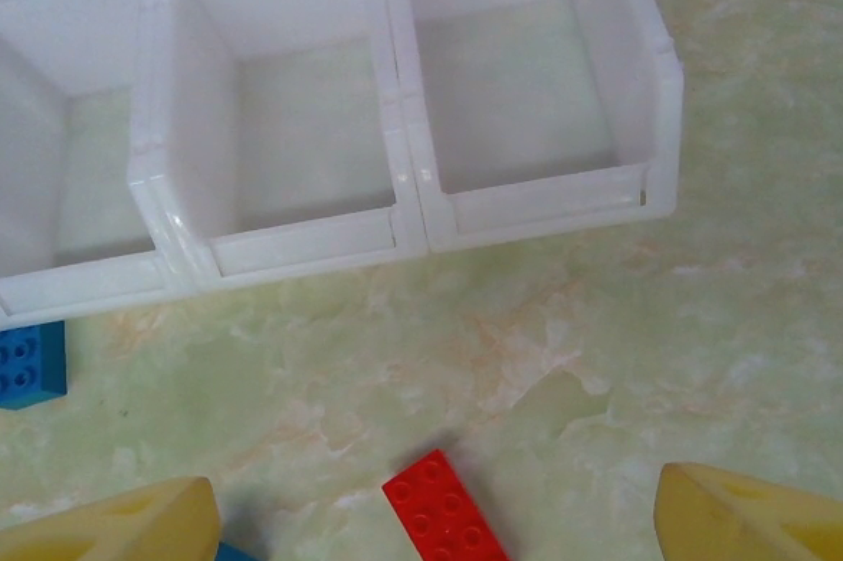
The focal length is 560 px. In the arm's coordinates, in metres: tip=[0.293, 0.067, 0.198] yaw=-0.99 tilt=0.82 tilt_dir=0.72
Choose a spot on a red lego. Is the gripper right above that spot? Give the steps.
Red lego: pixel (449, 530)
Spot straight below the gripper: (493, 496)
Error right in the picture ≈ -0.020 m
Error up in the picture ≈ -0.013 m
Picture right, in the arm's axes = (cos(yaw), sin(yaw)) = (cos(-0.99), sin(-0.99)) = (0.549, -0.836)
Picture up, in the arm's axes = (-sin(yaw), cos(yaw)) = (0.836, 0.549)
Move = error right · picture right + error up · picture up = -0.020 · (0.549, -0.836) + (-0.013) · (0.836, 0.549) = (-0.022, 0.010) m
Target = tip + move = (0.293, 0.067) + (-0.022, 0.010) = (0.271, 0.077) m
Distance to move = √((-0.022)² + 0.010²) = 0.024 m
Lined up (within 0.02 m)? 0.024 ≥ 0.02, so no
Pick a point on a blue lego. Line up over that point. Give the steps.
Blue lego: pixel (25, 364)
Spot straight below the gripper: (493, 496)
Error right in the picture ≈ -0.247 m
Error up in the picture ≈ 0.070 m
Picture right, in the arm's axes = (cos(yaw), sin(yaw)) = (cos(-0.99), sin(-0.99)) = (0.549, -0.836)
Picture up, in the arm's axes = (-sin(yaw), cos(yaw)) = (0.836, 0.549)
Move = error right · picture right + error up · picture up = -0.247 · (0.549, -0.836) + 0.070 · (0.836, 0.549) = (-0.077, 0.245) m
Target = tip + move = (0.293, 0.067) + (-0.077, 0.245) = (0.216, 0.312) m
Distance to move = √((-0.077)² + 0.245²) = 0.257 m
Lined up already (within 0.02 m)? 0.257 ≥ 0.02, so no
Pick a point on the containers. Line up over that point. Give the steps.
Containers: pixel (407, 206)
Spot straight below the gripper: (493, 496)
Error right in the picture ≈ -0.029 m
Error up in the picture ≈ 0.128 m
Picture right, in the arm's axes = (cos(yaw), sin(yaw)) = (cos(-0.99), sin(-0.99)) = (0.549, -0.836)
Picture up, in the arm's axes = (-sin(yaw), cos(yaw)) = (0.836, 0.549)
Move = error right · picture right + error up · picture up = -0.029 · (0.549, -0.836) + 0.128 · (0.836, 0.549) = (0.091, 0.095) m
Target = tip + move = (0.293, 0.067) + (0.091, 0.095) = (0.384, 0.162) m
Distance to move = √(0.091² + 0.095²) = 0.132 m
Lined up already (within 0.02 m)? 0.132 ≥ 0.02, so no
